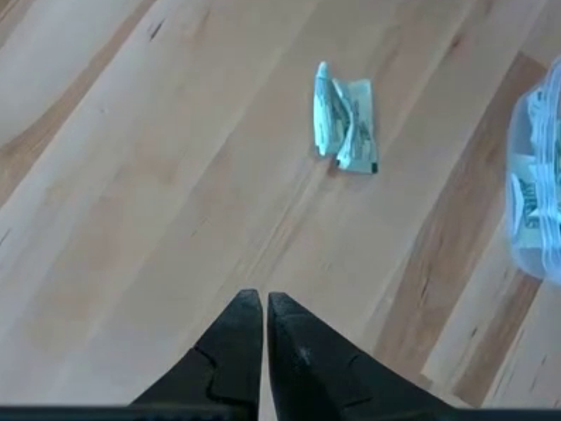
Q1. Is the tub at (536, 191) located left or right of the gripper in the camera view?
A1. right

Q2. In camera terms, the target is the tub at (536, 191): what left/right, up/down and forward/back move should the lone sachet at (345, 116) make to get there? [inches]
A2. right 4.3 inches / down 2.0 inches / back 0.8 inches

